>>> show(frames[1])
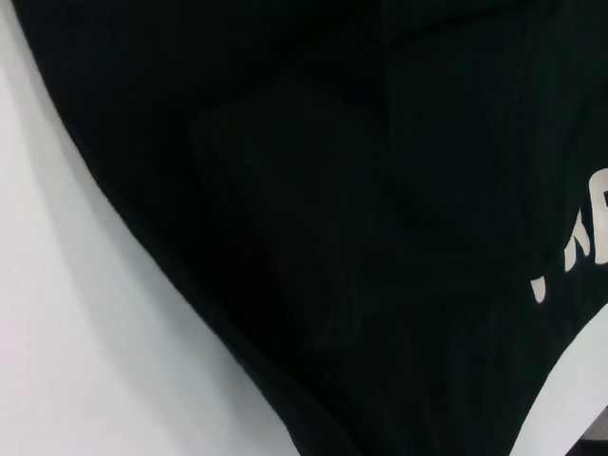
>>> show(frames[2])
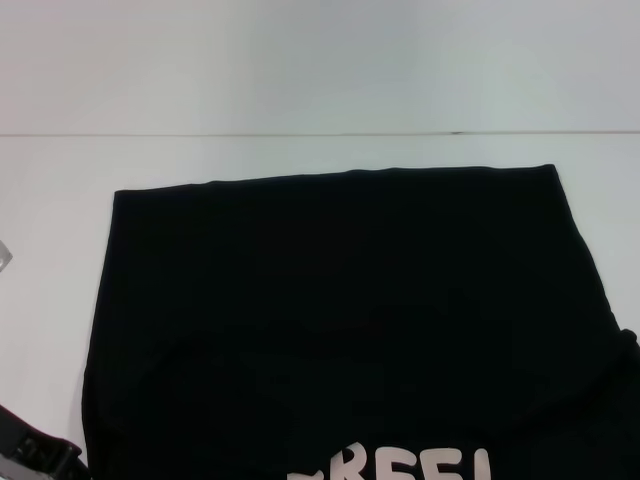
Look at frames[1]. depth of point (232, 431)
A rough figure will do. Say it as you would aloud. Eighteen centimetres
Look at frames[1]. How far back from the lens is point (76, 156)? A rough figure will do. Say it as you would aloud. Fifteen centimetres
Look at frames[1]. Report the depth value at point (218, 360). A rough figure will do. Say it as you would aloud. Eighteen centimetres
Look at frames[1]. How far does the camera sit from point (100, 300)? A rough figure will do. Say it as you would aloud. Fifteen centimetres
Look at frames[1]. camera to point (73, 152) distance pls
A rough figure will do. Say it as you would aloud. Fifteen centimetres
